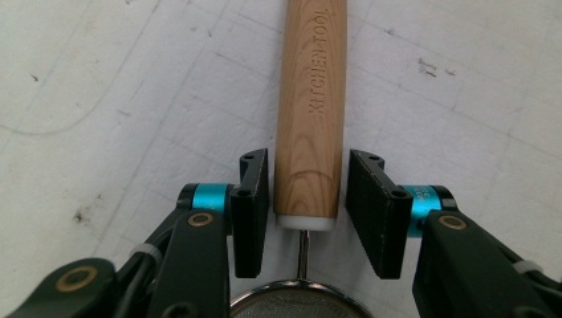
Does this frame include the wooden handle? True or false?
true
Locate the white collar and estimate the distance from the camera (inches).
[305, 221], 3.3 inches
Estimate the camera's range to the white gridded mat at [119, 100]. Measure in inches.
~4.4 inches
